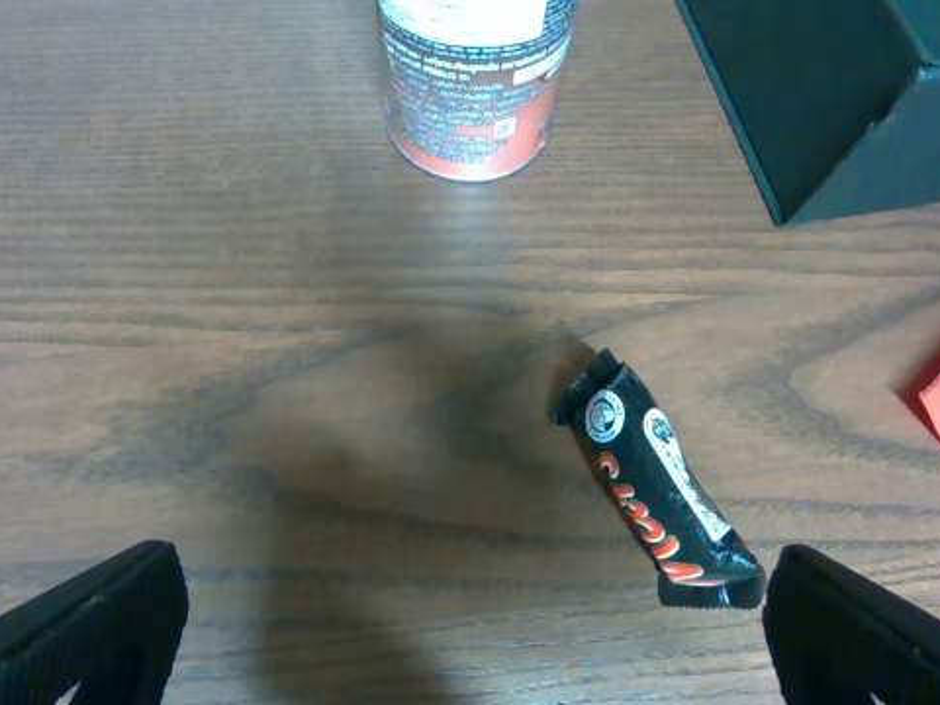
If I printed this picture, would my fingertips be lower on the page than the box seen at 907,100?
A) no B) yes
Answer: B
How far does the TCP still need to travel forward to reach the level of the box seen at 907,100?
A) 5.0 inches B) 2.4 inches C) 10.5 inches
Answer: A
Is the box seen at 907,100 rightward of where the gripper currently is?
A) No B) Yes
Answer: B
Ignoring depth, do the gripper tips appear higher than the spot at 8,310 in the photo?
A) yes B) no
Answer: B
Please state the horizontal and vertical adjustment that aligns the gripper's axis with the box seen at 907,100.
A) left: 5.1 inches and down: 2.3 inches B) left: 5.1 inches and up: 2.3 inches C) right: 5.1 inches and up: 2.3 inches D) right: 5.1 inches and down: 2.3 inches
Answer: C
